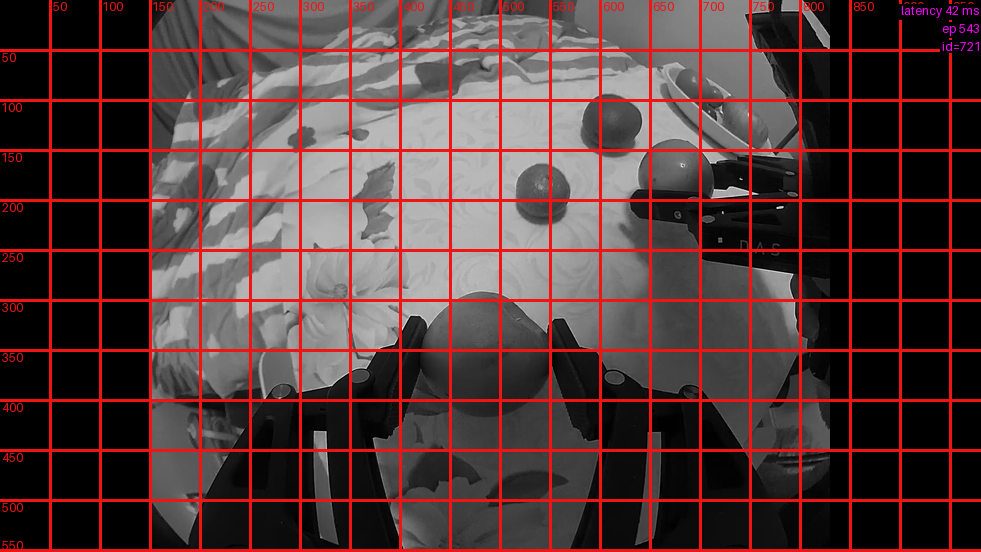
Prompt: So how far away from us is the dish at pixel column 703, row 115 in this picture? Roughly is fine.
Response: 0.21 metres

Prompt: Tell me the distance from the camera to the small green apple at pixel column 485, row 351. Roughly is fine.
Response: 0.09 metres

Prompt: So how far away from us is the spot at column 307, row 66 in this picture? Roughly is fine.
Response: 0.47 metres

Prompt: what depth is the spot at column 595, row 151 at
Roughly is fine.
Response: 0.21 metres

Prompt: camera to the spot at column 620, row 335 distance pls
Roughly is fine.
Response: 0.15 metres

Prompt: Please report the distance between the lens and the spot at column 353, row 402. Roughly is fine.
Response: 0.07 metres

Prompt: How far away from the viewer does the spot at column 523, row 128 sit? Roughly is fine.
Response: 0.22 metres

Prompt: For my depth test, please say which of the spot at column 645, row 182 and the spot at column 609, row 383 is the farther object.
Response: the spot at column 645, row 182

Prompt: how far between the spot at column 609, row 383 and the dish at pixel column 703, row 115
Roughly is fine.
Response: 0.34 metres

